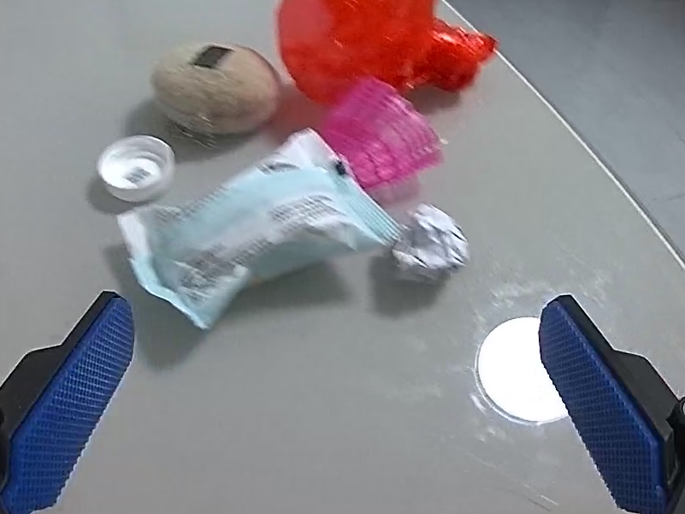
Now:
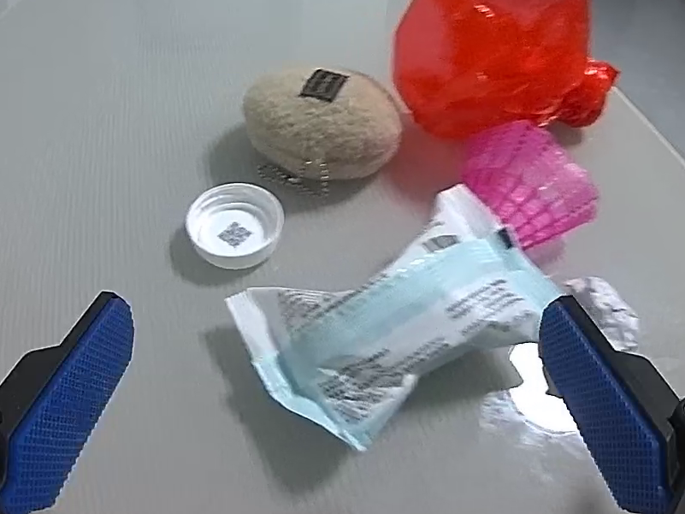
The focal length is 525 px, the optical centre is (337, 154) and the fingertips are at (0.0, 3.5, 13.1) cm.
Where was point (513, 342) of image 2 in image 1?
[337, 251]
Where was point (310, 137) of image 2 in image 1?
[196, 97]
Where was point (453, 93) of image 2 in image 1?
[320, 60]
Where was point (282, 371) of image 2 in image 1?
[153, 269]
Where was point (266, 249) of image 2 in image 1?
[158, 184]
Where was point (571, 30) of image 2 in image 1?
[415, 1]
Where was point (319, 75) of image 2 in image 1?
[210, 49]
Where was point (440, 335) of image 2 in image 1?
[263, 234]
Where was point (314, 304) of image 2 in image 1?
[175, 213]
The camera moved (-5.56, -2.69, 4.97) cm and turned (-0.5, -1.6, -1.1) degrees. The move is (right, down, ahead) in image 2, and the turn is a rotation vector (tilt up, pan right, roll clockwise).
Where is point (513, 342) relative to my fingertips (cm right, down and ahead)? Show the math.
Same point in image 1: (337, 251)
Lens distortion: too large to triangulate
Depth by eye ≈ 16.6 cm
Right of the camera ≈ 6.1 cm
Down from the camera ≈ 6.5 cm
From the fingertips = (right, down, depth) - fingertips = (6.1, 6.5, 16.6) - (0.0, 3.5, 13.1) = (6.1, 3.0, 3.5) cm
Between the fingers? no
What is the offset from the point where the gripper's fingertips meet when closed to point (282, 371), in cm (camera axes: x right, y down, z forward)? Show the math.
Same point in image 1: (153, 269)
Lens distortion: too large to triangulate
Depth by eye ≈ 16.3 cm
Right of the camera ≈ -1.8 cm
Down from the camera ≈ 7.2 cm
From the fingertips = (right, down, depth) - fingertips = (-1.8, 7.2, 16.3) - (0.0, 3.5, 13.1) = (-1.8, 3.7, 3.2) cm
Between the fingers? no
